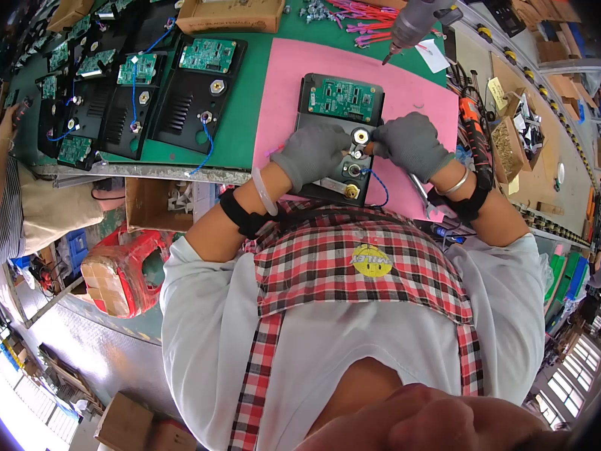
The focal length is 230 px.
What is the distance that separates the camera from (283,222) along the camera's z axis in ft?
1.17

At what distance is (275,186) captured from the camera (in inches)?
11.19

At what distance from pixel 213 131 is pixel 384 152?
25.6 centimetres

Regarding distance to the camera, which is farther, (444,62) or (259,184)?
(444,62)

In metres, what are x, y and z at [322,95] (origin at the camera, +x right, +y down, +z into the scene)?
(0.034, -0.194, 0.305)

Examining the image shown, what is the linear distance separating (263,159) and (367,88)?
0.20m

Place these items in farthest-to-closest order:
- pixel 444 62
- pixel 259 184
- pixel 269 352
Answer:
pixel 444 62
pixel 259 184
pixel 269 352

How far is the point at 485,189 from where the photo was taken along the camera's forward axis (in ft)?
0.74

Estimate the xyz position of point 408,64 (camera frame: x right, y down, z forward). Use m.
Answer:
(0.214, -0.309, 0.331)

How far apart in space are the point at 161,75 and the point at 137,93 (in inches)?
2.12

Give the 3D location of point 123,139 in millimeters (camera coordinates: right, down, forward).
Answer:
(-326, -156, 310)

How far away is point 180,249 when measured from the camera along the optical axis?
274 mm

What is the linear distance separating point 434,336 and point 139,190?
90.9cm

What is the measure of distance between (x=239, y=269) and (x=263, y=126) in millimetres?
222

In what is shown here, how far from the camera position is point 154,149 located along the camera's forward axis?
33.3 cm

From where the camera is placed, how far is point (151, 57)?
9.90 inches

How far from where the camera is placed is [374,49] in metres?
0.32

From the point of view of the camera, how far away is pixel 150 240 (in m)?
0.86

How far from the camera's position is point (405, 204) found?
39.1 centimetres

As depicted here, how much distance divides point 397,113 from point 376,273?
0.31 meters

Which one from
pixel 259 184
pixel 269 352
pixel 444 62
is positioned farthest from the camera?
pixel 444 62
